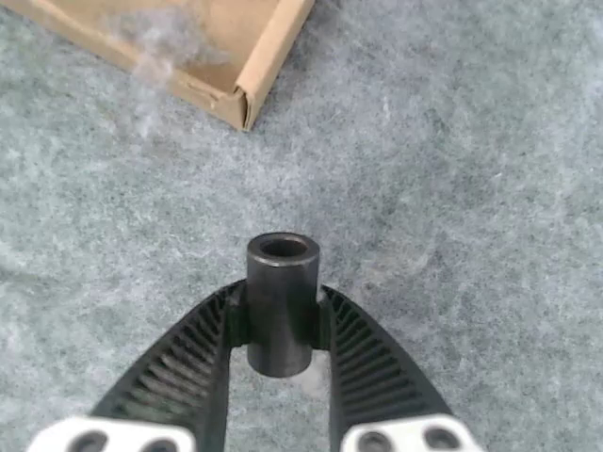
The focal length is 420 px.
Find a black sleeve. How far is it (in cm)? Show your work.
Location: (280, 283)
Opposite edges: (279, 377), (284, 232)
Span in the image = sqrt((284 - 279)^2 + (377 - 232)^2) = 145 px
True span ≈ 4.1 cm
Distance from the camera = focal length * true span / span in the image = 420 * 4.1 / 145 = 11.9 cm
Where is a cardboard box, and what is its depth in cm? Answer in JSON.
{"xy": [247, 95], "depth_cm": 11.3}
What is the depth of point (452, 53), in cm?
15.9
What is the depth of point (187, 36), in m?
0.118
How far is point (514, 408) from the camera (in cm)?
15.5
